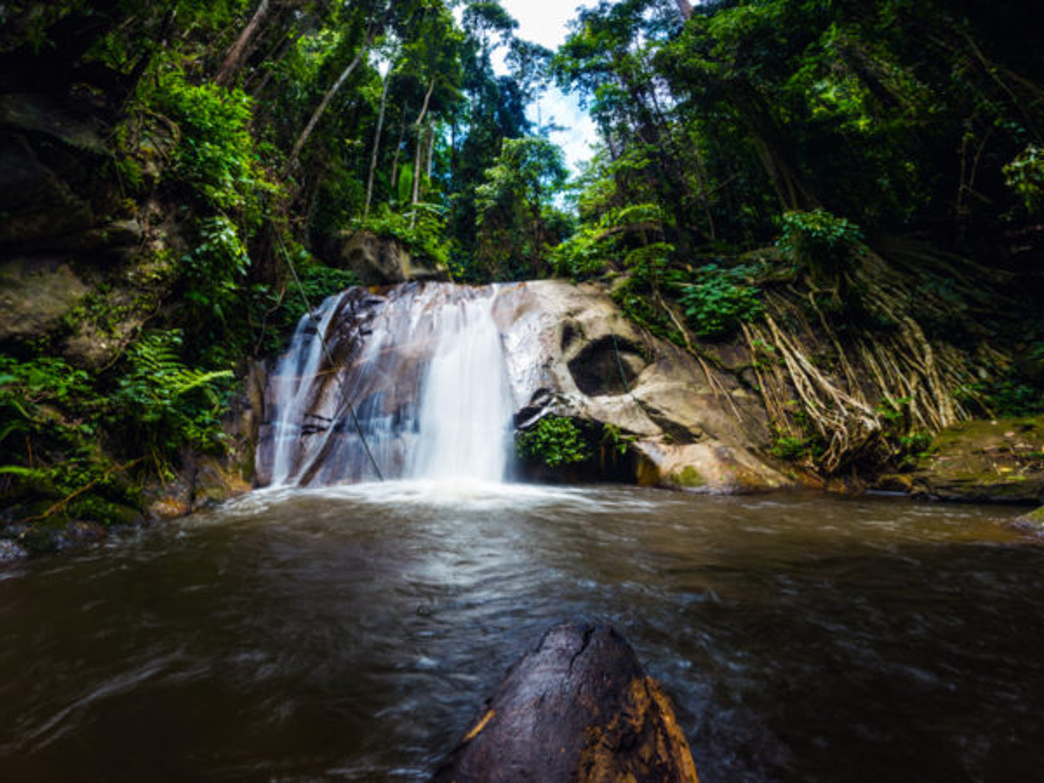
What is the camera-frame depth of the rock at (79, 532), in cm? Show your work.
Edges: (55, 539), (108, 531)
Real span across the view ~ 38.4 cm
Apparent span = sqrt((108 - 55)**2 + (539 - 531)**2) = 54 px
Focal length ~ 450 px
Depth = focal length * real span / apparent span = 450 * 38.4 / 54 = 320.0 cm
